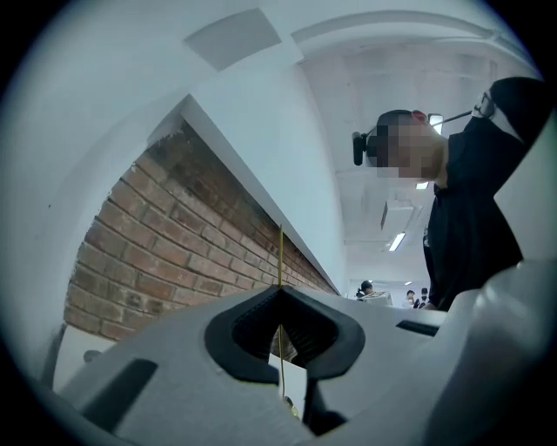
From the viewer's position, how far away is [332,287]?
253.1 cm

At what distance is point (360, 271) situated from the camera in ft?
14.676

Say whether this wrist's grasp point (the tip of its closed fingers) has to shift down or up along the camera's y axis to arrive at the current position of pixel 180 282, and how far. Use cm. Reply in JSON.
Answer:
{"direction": "down", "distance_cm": 14.4}

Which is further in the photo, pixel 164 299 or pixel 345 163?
pixel 345 163

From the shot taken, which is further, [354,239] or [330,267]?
[354,239]

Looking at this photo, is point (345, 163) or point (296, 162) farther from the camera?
point (345, 163)

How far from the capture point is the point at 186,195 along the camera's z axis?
380 millimetres

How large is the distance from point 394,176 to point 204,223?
2.765 meters

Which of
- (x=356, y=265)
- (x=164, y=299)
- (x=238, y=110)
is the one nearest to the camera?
(x=164, y=299)

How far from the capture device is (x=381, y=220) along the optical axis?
8.798 ft

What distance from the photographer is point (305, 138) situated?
36.06 inches

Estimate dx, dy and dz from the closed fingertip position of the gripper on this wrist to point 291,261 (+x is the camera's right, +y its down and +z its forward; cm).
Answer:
(9.5, 26.0, 88.3)

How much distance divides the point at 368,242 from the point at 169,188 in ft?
14.502

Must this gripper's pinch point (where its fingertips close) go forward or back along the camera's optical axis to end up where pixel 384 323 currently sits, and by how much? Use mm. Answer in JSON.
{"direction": "back", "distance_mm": 66}

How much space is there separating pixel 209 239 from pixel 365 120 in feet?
7.181

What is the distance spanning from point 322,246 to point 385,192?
2.013 meters

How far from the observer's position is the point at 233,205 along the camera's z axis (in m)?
0.549

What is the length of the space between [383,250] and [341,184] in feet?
9.810

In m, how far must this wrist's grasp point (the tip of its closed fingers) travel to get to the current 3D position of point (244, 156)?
0.414

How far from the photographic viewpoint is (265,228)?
2.390ft

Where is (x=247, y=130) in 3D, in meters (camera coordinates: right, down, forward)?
(-0.107, -0.324, 0.406)

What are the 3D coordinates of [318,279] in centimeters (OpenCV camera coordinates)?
(57.0, 80.1, 169.5)

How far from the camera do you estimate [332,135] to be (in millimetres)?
1646

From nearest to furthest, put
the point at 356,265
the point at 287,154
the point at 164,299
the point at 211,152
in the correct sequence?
1. the point at 164,299
2. the point at 211,152
3. the point at 287,154
4. the point at 356,265

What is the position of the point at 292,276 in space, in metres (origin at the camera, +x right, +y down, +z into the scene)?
(0.122, 0.450, 1.023)

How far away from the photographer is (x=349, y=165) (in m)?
1.957

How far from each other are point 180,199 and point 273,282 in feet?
2.263
